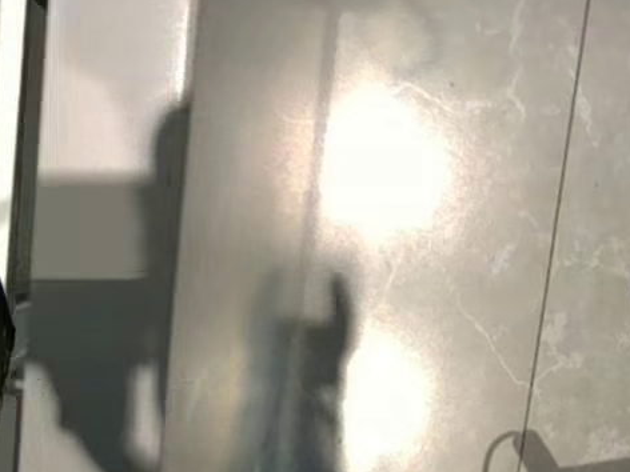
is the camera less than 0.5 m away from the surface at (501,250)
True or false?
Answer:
false
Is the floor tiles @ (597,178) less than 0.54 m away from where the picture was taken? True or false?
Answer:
false
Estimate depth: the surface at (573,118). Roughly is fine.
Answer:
0.83 m
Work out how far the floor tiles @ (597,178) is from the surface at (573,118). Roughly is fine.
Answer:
0.06 m
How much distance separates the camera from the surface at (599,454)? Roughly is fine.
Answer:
0.85 m
